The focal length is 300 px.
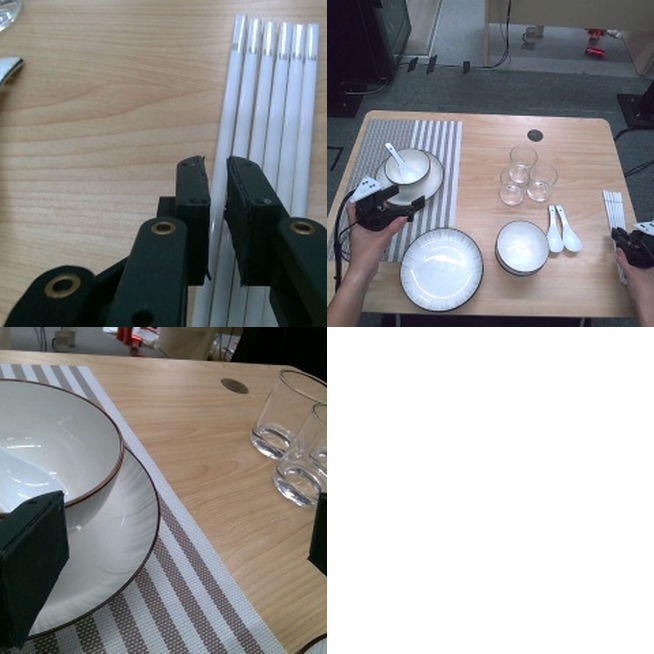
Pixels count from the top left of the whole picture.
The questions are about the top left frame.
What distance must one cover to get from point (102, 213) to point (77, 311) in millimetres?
80

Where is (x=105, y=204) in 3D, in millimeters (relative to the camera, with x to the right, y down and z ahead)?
(-25, 18, 132)

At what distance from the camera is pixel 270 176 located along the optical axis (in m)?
0.124

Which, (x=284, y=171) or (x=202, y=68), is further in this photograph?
(x=202, y=68)

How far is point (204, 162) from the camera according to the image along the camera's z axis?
137mm

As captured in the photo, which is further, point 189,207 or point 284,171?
point 284,171

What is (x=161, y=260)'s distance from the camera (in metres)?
0.060

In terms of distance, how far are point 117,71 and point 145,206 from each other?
87 millimetres

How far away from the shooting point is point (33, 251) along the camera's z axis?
4.96 inches

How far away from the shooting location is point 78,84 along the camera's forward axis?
17.4cm

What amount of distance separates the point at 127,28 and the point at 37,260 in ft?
0.489

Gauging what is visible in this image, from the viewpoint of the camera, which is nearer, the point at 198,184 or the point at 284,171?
the point at 198,184

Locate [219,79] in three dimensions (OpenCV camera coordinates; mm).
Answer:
(32, -47, 163)

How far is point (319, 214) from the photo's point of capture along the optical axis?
0.386ft

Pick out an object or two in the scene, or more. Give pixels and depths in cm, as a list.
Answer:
- white chopsticks [274,102]: 14.3 cm

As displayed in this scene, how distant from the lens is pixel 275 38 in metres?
0.168

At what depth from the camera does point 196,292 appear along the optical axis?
0.109 meters

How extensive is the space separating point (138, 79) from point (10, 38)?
3.86 inches
